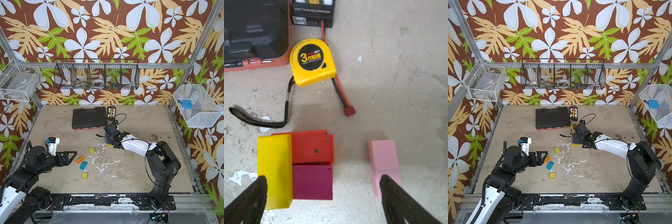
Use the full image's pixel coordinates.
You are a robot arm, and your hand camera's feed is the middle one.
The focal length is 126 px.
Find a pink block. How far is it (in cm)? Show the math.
Pixel: (383, 161)
Edge pixels: (371, 169), (398, 166)
Size in the image = √((398 - 371)² + (169 - 166)²) = 27 px
Physical size ≈ 3.2 cm
Distance = focal length × physical size / size in the image = 126 × 3.2 / 27 = 14.9 cm
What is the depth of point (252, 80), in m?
0.193
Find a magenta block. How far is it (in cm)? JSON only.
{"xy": [312, 181], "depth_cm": 12.2}
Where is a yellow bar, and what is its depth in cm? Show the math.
Pixel: (274, 170)
Edge pixels: (257, 172), (292, 171)
Size in the image = √((292 - 257)² + (172 - 171)²) = 35 px
Physical size ≈ 3.1 cm
Distance = focal length × physical size / size in the image = 126 × 3.1 / 35 = 11.2 cm
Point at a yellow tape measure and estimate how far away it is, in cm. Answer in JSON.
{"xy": [312, 62], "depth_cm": 16.7}
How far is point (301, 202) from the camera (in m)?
0.158
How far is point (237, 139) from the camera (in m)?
0.176
